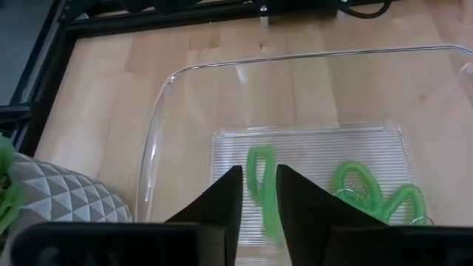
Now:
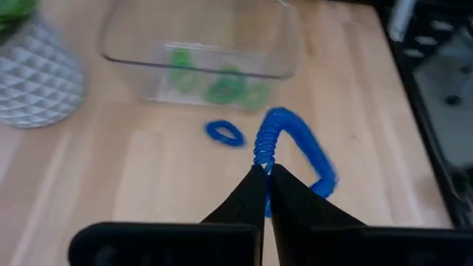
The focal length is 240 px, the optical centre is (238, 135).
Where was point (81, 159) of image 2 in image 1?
out of view
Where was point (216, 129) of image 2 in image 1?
out of view
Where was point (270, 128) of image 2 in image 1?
moved
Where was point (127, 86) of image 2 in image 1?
hidden
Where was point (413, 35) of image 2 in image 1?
out of view
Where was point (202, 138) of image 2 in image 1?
out of view
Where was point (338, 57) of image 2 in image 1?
out of view
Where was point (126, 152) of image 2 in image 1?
out of view
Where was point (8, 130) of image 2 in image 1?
out of view
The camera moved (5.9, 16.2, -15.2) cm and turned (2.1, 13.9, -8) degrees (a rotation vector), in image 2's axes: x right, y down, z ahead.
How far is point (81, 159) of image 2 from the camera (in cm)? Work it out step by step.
Match in image 1: out of view, so can't triangulate
Depth ≈ 31.8 cm
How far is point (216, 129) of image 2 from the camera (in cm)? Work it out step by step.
Match in image 1: out of view, so can't triangulate
Depth ≈ 36.4 cm
